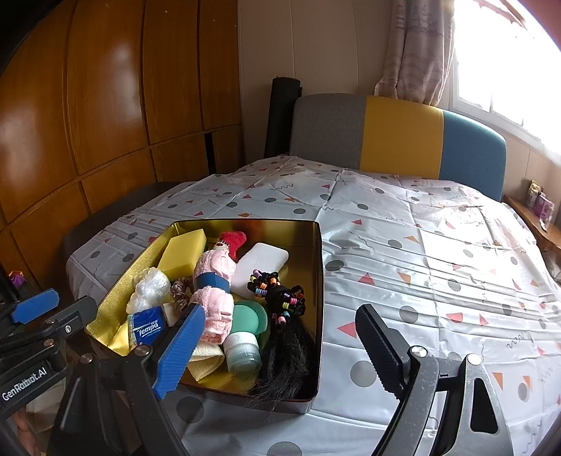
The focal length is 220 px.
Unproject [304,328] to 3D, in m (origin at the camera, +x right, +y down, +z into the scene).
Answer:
(0.024, 0.097, 0.193)

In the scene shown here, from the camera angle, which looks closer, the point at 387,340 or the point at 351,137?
the point at 387,340

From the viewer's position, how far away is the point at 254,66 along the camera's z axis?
1.191 meters

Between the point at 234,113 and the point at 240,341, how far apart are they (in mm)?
1504

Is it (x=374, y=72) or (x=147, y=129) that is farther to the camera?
(x=374, y=72)

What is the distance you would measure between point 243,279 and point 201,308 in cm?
17.6

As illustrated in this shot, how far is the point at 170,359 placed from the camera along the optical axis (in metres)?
0.066

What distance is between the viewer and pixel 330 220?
1.508 ft

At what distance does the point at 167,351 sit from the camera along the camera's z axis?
67mm

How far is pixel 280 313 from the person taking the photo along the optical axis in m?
0.221

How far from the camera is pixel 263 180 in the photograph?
68.7 centimetres

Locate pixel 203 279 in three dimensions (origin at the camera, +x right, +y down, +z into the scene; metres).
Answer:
(-0.086, 0.057, 0.229)

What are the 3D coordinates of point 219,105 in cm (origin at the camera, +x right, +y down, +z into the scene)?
(-38.4, -79.5, 120.4)

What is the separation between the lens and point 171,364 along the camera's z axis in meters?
0.066

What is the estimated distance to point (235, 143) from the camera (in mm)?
1427

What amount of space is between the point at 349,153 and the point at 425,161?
1.182 ft

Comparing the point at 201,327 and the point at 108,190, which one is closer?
the point at 201,327

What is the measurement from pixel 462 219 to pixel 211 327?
663 millimetres

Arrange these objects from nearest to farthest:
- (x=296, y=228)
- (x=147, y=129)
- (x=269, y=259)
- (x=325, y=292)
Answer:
(x=325, y=292) → (x=269, y=259) → (x=296, y=228) → (x=147, y=129)

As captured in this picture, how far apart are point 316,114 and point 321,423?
1136 mm

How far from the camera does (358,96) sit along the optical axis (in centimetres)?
86.8

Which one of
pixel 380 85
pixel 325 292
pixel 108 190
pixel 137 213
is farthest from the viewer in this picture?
pixel 380 85

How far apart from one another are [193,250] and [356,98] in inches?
39.32
